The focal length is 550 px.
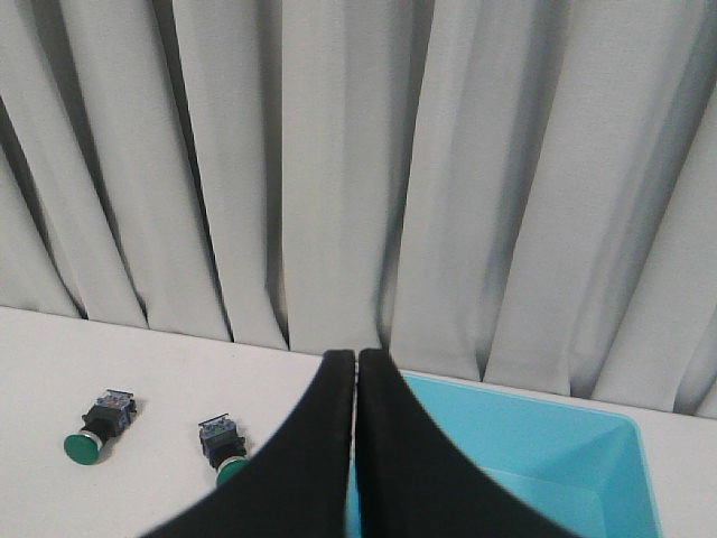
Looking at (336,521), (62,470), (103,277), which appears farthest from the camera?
(103,277)

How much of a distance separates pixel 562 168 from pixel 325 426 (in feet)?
1.48

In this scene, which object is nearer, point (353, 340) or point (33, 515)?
point (33, 515)

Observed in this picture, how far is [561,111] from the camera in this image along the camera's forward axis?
1.494 ft

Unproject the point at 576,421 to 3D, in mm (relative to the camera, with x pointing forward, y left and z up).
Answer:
(505, -201, -151)

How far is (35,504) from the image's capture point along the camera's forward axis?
53.3 centimetres

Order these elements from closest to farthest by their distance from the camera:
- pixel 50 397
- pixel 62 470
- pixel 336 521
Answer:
pixel 336 521
pixel 62 470
pixel 50 397

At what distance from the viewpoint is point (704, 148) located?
0.46 m

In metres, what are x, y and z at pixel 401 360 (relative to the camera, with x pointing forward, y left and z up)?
(0.675, -0.057, -0.128)

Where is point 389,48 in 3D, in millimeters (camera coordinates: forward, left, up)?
(464, -29, 173)

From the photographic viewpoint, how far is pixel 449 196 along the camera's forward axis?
20.61 inches

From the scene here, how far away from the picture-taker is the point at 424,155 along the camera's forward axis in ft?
1.64

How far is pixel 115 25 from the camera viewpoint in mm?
494

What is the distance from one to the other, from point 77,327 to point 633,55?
28.32 inches

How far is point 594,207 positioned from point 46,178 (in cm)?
55.8

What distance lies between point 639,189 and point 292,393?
16.79 inches

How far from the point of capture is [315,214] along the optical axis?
55.8 centimetres

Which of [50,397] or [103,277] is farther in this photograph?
[103,277]

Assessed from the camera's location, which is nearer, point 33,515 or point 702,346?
point 33,515

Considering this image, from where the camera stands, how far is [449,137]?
484 millimetres

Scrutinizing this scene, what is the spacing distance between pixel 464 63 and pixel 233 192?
0.26 metres

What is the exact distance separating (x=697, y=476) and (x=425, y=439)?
24.46 inches

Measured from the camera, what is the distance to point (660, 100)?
0.45 m
